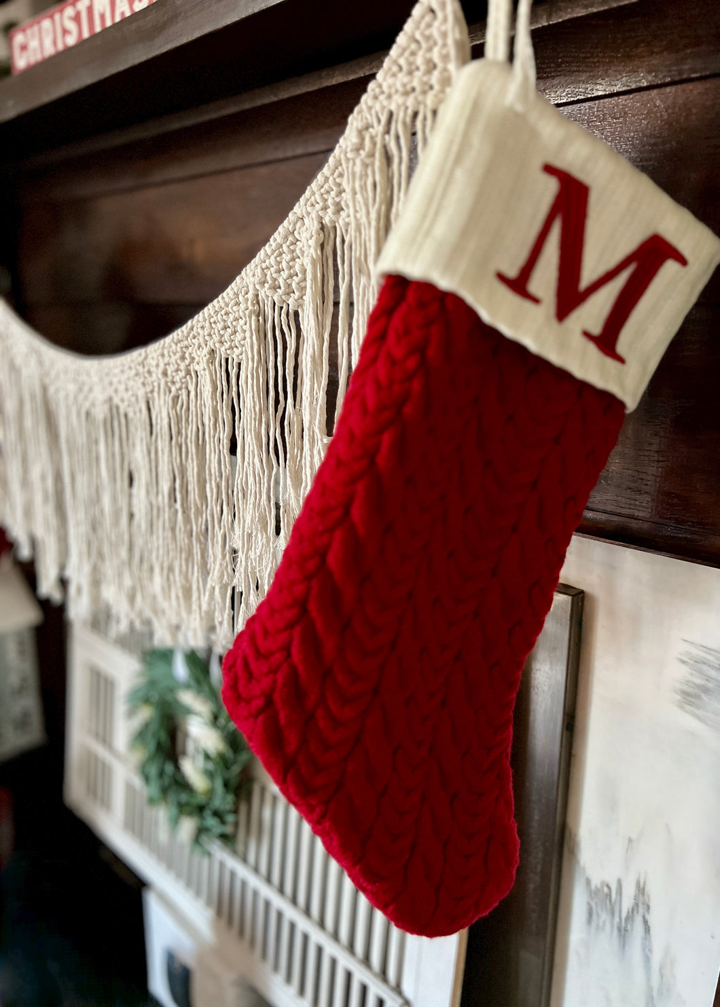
Question: How far off is the red letter m from whoever took this picture? Report lengths in millimeters.
Answer: Roughly 463 mm

Question: the depth at the green wreath? Report lengths in millimeters.
Answer: Roughly 1187 mm

Question: Find the distance between the red knit christmas stocking at (456, 493) and the camera. Report lengths in millimeters.
Answer: Roughly 487 mm

Question: Range to pixel (594, 62)? Report lengths in millimeters.
Answer: Roughly 565 mm

